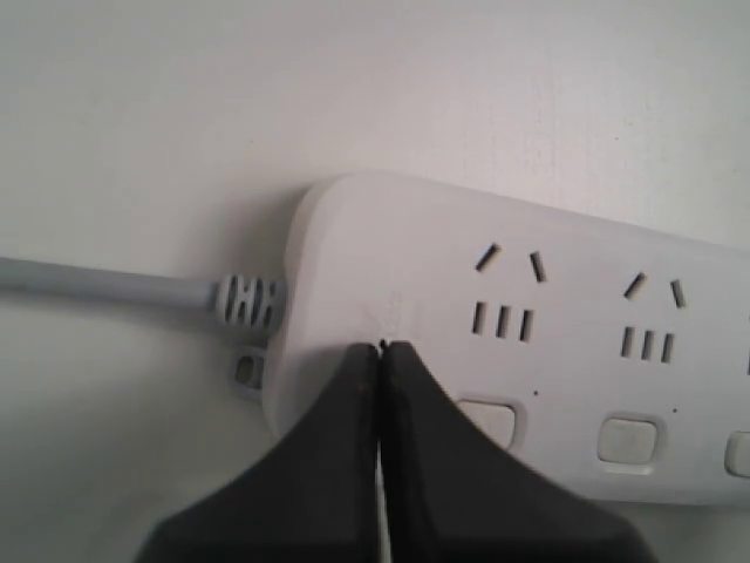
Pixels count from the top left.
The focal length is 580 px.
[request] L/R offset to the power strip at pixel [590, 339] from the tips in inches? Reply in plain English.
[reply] To be in line with the power strip at pixel [590, 339], the fingertips should slide 2.0 inches to the right.
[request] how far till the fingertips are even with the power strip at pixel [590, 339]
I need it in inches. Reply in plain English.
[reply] The fingertips would come level with the power strip at pixel [590, 339] after a forward move of 1.0 inches.
